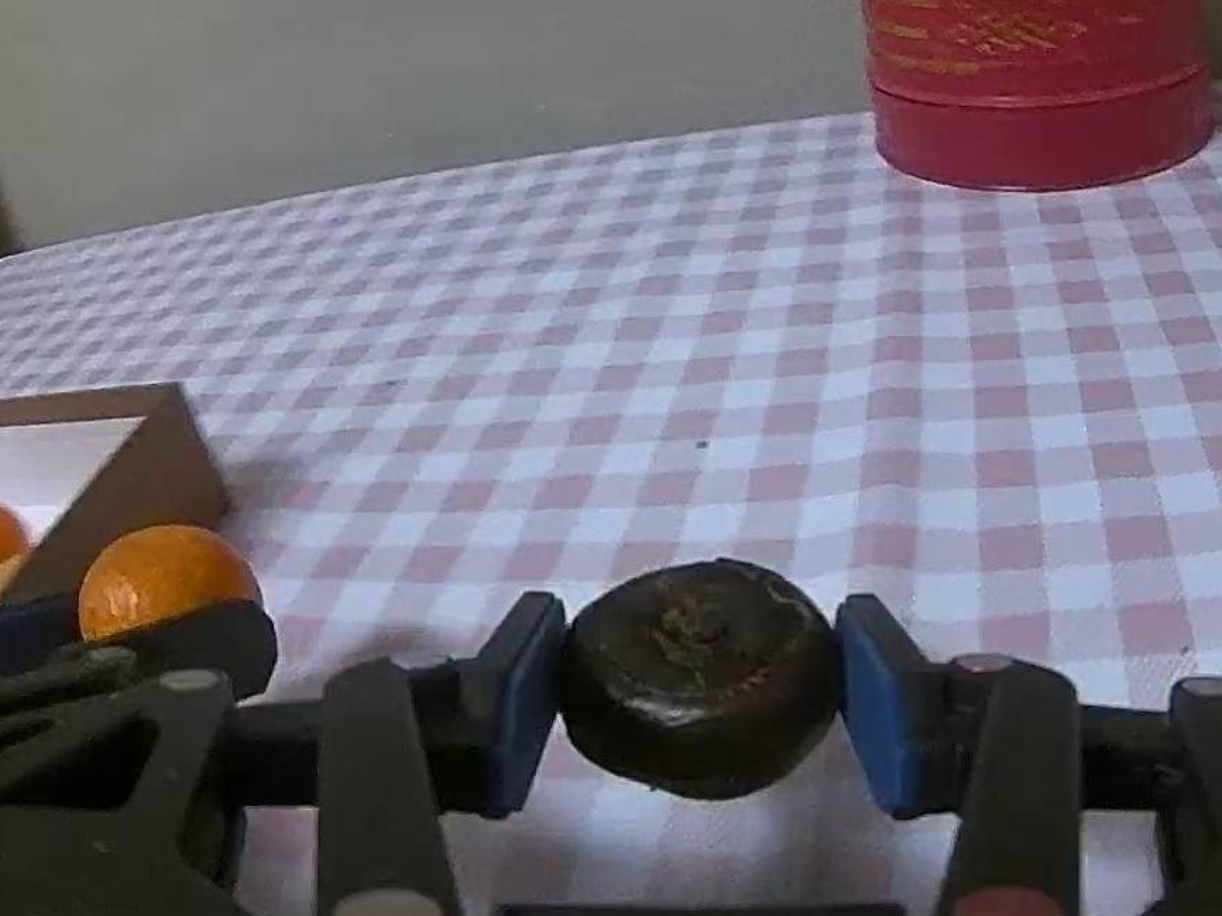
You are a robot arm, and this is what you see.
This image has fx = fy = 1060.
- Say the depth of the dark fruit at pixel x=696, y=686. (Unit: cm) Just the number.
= 12.1
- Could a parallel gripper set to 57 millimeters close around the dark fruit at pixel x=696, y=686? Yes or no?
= yes
